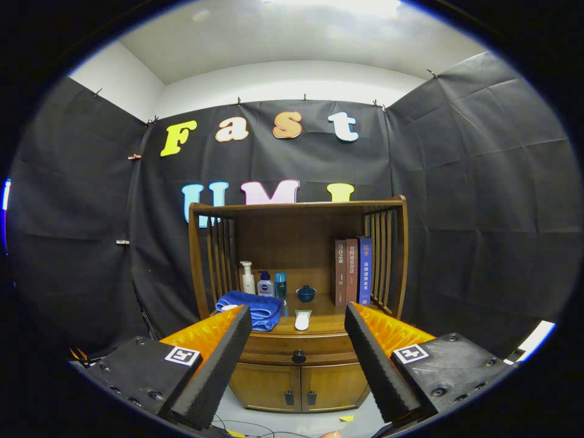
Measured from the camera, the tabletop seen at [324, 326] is 19.0 in away.
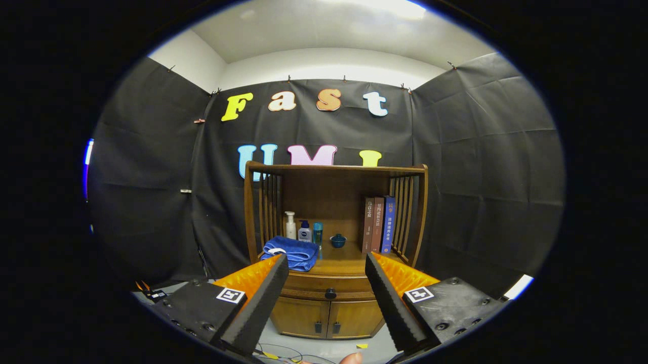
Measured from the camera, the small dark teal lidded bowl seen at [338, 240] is 26.8 in away.
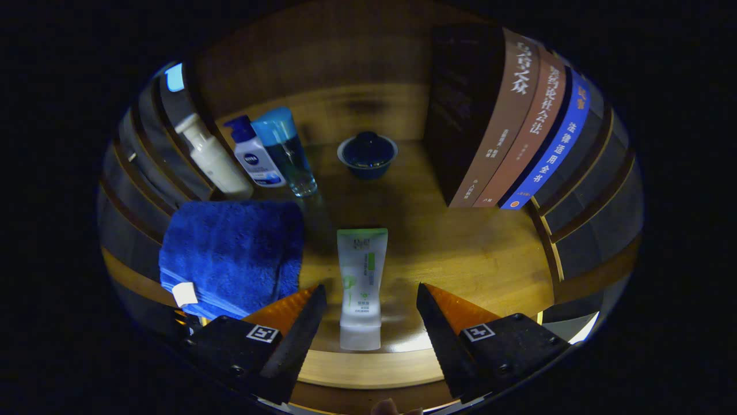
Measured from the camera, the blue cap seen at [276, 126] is 5.3 in away.
